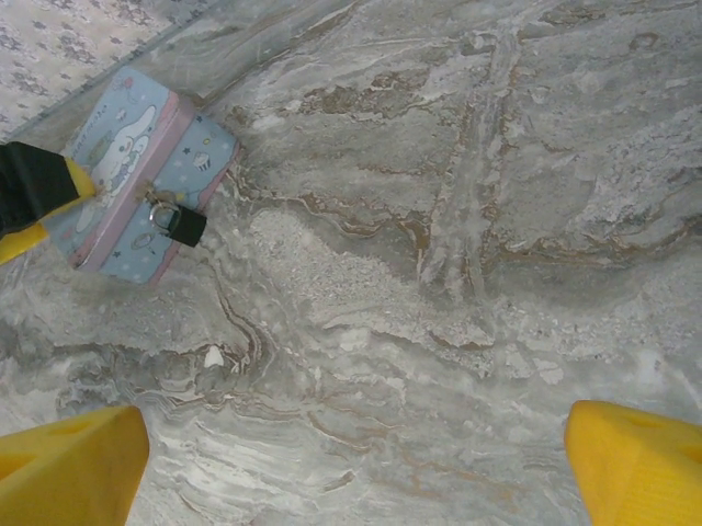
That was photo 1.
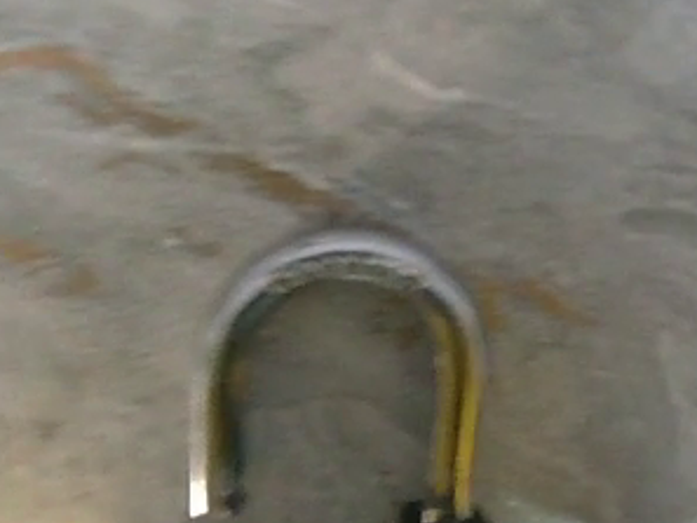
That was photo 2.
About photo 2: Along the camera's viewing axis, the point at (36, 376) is 9 cm out.
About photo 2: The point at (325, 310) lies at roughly 9 cm from the camera.
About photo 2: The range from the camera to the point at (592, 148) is 8 cm.
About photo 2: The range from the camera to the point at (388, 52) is 8 cm.
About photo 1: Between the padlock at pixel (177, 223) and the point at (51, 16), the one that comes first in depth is the padlock at pixel (177, 223).
